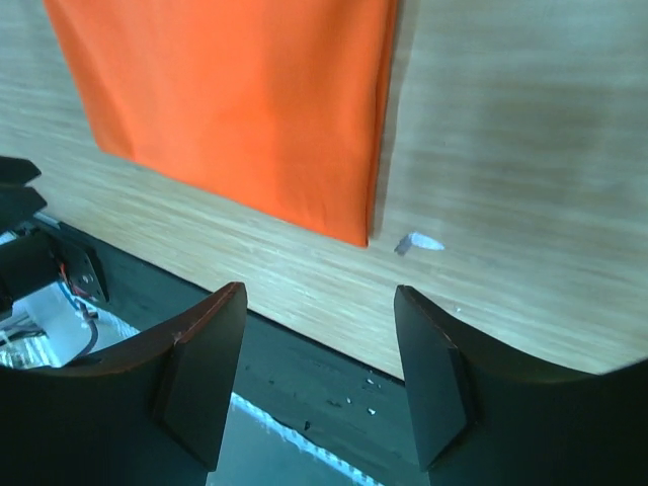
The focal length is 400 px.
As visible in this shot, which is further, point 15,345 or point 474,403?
point 15,345

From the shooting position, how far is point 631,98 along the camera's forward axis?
11.4cm

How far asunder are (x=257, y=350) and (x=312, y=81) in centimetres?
21.0

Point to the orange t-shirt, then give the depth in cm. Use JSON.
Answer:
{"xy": [243, 101], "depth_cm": 18.2}

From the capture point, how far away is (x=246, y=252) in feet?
0.848

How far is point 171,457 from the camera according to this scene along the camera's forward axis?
0.079m

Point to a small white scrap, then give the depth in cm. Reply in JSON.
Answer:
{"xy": [417, 242], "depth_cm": 17.9}

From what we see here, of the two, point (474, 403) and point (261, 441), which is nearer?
point (474, 403)

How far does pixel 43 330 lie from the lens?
0.718m

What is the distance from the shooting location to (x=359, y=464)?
291 mm

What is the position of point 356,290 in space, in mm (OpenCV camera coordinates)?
(17, 26, 216)

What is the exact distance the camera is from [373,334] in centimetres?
22.5

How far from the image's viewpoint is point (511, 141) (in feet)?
0.452

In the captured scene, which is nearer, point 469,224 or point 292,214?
point 469,224

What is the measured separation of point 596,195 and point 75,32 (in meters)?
0.274

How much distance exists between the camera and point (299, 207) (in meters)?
0.192

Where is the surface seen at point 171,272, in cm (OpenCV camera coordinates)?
(-13.0, 2.6, 33.3)

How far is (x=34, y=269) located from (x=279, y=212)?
369mm

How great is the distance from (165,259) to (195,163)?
138mm
